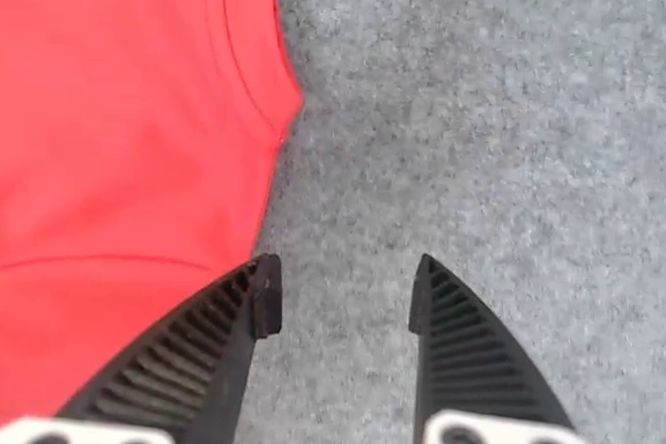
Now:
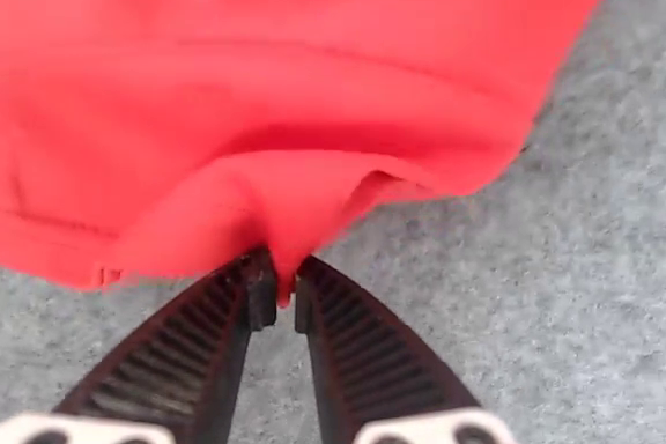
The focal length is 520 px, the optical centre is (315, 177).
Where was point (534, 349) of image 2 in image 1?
[315, 422]
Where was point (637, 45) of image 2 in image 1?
[324, 208]
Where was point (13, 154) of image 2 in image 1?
out of view
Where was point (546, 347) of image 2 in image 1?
[323, 419]
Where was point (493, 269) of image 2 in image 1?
[270, 370]
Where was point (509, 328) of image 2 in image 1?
[292, 411]
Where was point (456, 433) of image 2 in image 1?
on the gripper
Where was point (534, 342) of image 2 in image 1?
[314, 417]
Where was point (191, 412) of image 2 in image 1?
on the gripper
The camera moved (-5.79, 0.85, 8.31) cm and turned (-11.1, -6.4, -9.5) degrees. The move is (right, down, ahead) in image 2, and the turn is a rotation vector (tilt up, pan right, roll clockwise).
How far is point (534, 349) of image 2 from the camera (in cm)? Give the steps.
Same point in image 1: (315, 422)
Lens distortion: small
Without the rotation = (315, 422) rotated by (11.1, 6.4, 9.5) degrees = (341, 310)
Parallax in x = 341 - 534 = -193 px
Pixels from centre = 341 - 315 = 26 px
Depth = (focal length * move right - pixels from centre * move ahead) / parallax = (520 * (-5.79) - 26 * 8.31) / (-193) = (-3010.8 - 216.06) / (-193) = -3226.86 / (-193) = 16.7 cm
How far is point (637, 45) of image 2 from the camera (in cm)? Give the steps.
Same point in image 1: (324, 208)
Lens distortion: small
Without the rotation = (324, 208) rotated by (11.1, 6.4, 9.5) degrees = (386, 113)
Parallax in x = 386 - 637 = -251 px
Pixels from centre = 386 - 315 = 71 px
Depth = (focal length * move right - pixels from centre * move ahead) / parallax = (520 * (-5.79) - 71 * 8.31) / (-251) = (-3010.8 - 590.01) / (-251) = -3600.81 / (-251) = 14.3 cm
